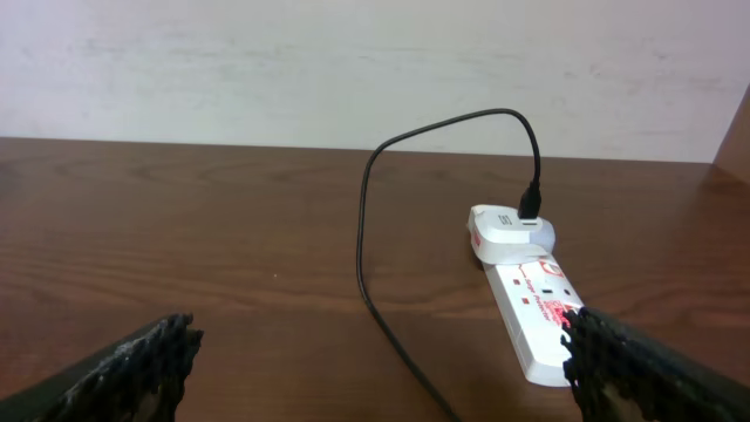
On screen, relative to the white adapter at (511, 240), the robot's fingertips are lower.
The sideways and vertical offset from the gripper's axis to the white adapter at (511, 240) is 122 millimeters right and 93 millimeters down.
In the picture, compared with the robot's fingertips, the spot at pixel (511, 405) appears lower.
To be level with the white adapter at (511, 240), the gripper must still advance 221 millimeters.
